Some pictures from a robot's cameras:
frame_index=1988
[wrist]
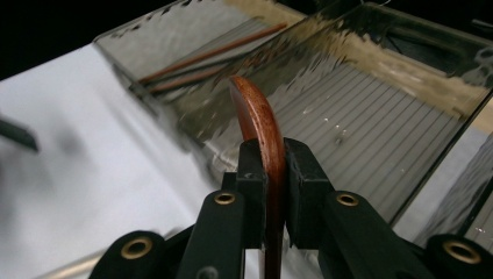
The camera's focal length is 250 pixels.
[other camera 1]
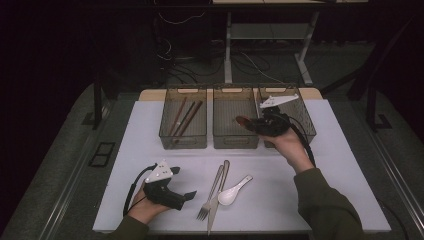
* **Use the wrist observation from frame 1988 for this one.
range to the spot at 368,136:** 26 centimetres
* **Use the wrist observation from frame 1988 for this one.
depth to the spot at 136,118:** 31 centimetres
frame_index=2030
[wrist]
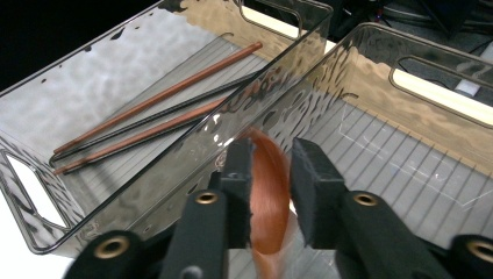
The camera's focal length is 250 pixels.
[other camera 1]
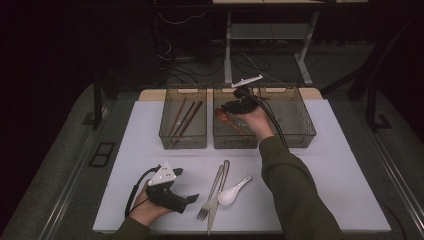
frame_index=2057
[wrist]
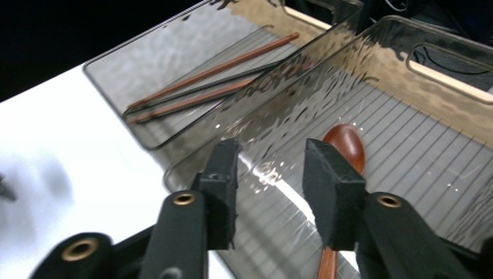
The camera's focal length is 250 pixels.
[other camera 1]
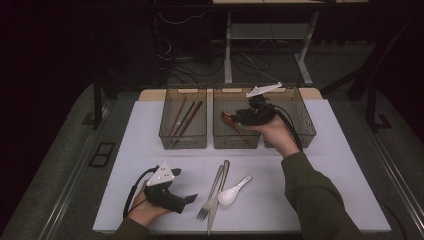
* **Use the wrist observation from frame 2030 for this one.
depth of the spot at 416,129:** 22 centimetres
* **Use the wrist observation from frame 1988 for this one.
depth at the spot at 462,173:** 23 centimetres
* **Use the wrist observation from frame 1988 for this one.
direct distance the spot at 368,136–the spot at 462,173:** 8 centimetres
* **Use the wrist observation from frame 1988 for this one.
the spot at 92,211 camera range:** 24 centimetres
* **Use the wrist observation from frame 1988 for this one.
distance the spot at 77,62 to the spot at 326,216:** 46 centimetres
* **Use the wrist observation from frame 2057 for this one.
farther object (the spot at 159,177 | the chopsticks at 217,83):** the chopsticks at 217,83
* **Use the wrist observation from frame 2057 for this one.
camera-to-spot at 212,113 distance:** 20 centimetres
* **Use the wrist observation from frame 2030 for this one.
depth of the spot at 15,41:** 31 centimetres
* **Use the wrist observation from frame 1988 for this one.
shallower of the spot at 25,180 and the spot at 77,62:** the spot at 25,180
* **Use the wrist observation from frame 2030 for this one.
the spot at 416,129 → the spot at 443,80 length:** 5 centimetres
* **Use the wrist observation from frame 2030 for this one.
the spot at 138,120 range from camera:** 26 centimetres
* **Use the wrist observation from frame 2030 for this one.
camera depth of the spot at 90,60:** 24 centimetres
